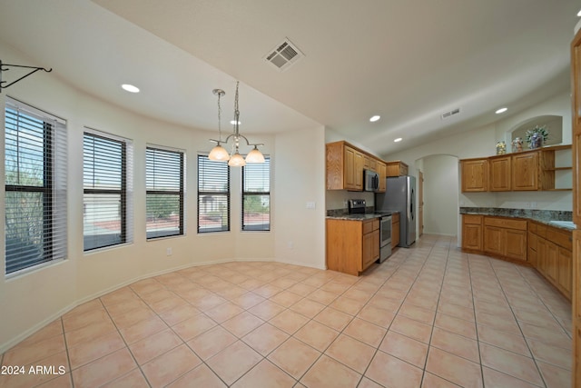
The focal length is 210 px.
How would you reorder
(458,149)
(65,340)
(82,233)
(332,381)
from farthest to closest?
(458,149) > (82,233) > (65,340) > (332,381)

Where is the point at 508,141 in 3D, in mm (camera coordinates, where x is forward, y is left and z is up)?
(4871, -5039, 1215)

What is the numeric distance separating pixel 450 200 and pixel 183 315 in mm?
8137

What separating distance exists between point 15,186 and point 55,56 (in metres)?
1.28

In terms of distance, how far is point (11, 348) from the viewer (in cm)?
186

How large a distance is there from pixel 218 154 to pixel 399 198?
4.85 metres

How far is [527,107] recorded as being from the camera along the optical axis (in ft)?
14.4

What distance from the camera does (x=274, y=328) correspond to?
2.14m

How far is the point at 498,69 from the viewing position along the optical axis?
2.78 m

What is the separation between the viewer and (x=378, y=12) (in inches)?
65.0

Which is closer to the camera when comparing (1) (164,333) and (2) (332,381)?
(2) (332,381)

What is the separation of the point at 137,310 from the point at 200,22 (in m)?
3.03

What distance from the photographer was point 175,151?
3.79m

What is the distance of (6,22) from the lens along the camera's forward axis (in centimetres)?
161

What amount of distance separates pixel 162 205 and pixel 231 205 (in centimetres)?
121

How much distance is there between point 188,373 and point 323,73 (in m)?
3.03

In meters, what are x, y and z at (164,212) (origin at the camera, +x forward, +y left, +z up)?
(3.68, 2.19, -0.32)

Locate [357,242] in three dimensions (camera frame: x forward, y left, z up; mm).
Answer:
(3520, -1113, -802)

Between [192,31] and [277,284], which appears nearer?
[192,31]

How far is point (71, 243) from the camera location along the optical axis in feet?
8.25

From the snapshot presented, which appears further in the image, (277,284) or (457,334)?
(277,284)

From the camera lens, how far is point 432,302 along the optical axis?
2.66 meters

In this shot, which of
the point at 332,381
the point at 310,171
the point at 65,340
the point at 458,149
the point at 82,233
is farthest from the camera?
the point at 458,149
